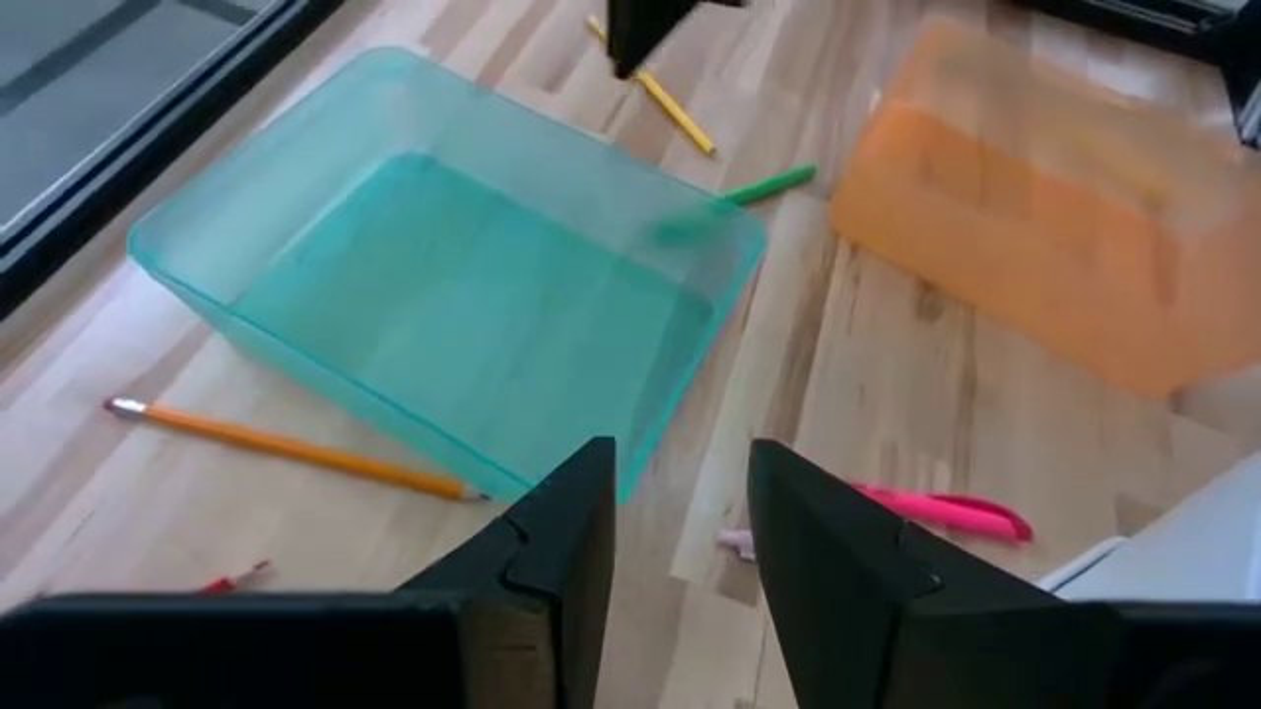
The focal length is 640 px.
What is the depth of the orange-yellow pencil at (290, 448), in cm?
31.4
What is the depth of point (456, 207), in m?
0.396
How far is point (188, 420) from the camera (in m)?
0.308
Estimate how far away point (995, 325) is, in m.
0.406
